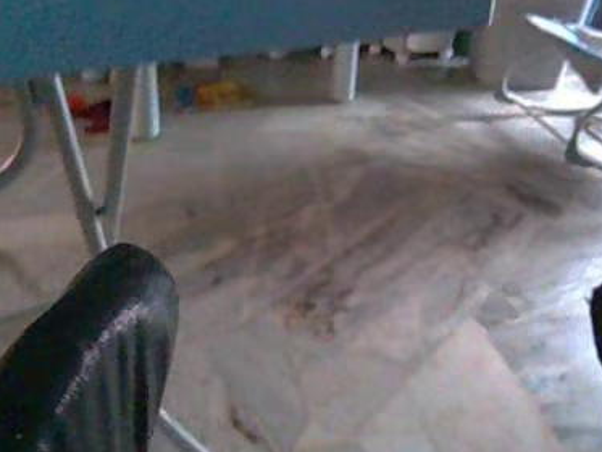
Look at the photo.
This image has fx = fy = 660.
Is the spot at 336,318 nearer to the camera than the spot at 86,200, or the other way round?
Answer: Closer: the spot at 86,200
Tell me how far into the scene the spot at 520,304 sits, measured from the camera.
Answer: 130.6 centimetres from the camera.
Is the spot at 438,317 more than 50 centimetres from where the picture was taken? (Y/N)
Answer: Y
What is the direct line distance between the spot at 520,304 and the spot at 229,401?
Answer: Around 63.0 centimetres, point to point.
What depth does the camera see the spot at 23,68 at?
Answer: Somewhere near 31.1 centimetres.
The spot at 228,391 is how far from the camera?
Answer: About 105.6 centimetres from the camera.
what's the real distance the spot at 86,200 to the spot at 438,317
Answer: ~71.2 centimetres
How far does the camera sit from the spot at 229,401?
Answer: 104.0 centimetres from the camera.
